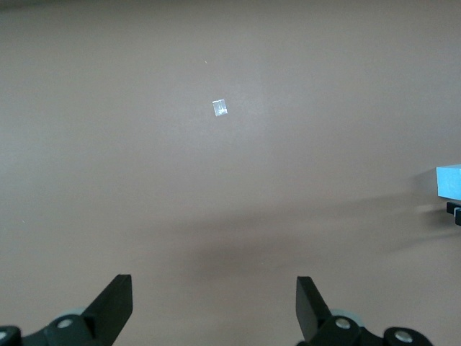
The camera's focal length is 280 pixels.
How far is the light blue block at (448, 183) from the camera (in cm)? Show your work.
True span ≈ 6.4 cm
Endpoints: (448, 166), (448, 197)
Span in pixels = 197 - 166 = 31 px
Distance from the camera = focal length × true span / span in pixels = 280 × 6.4 / 31 = 57.8 cm
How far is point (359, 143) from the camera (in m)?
0.56
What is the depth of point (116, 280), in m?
0.15
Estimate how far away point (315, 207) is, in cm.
57.5
